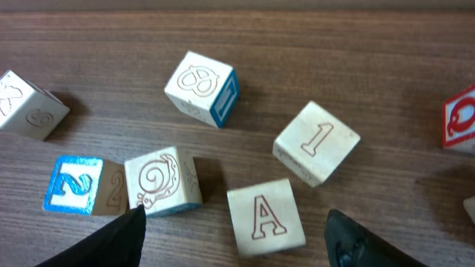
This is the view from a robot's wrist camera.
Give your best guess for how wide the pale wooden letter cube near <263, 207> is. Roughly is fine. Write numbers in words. Three centimetres.
